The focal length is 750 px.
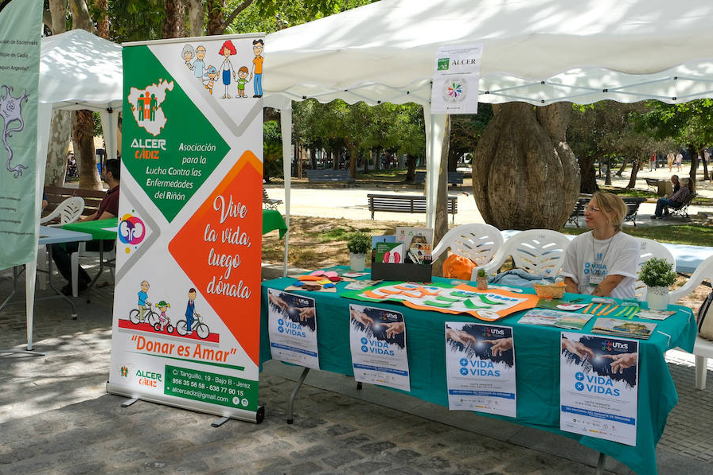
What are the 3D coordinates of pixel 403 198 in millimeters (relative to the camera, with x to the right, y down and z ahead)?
(1173, -1001, 19282)

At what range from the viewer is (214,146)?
15.5ft

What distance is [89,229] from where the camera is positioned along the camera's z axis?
7906 mm

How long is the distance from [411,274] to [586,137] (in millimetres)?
27512

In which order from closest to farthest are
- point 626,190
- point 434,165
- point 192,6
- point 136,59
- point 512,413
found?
1. point 512,413
2. point 136,59
3. point 434,165
4. point 192,6
5. point 626,190

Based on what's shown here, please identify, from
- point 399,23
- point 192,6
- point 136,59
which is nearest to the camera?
point 136,59

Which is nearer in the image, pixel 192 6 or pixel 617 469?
pixel 617 469

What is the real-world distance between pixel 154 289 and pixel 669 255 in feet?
13.0

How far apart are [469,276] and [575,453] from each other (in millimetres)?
1489

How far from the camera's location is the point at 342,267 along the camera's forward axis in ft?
19.2

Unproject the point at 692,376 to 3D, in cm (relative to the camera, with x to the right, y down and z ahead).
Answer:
(259, 107, 602)

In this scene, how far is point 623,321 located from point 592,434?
27.9 inches

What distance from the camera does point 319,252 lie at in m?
13.0

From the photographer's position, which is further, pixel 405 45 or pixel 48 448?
pixel 405 45

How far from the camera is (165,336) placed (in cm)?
499

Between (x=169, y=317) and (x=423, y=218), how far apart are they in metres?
16.1

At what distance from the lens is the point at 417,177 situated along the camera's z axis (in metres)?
44.6

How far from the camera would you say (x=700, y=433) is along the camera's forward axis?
4841 mm

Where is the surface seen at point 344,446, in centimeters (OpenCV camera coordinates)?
(-8, 125, 451)

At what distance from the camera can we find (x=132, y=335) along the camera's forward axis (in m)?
5.11

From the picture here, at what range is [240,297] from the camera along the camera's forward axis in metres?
4.71

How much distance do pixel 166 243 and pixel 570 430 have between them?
2732 mm
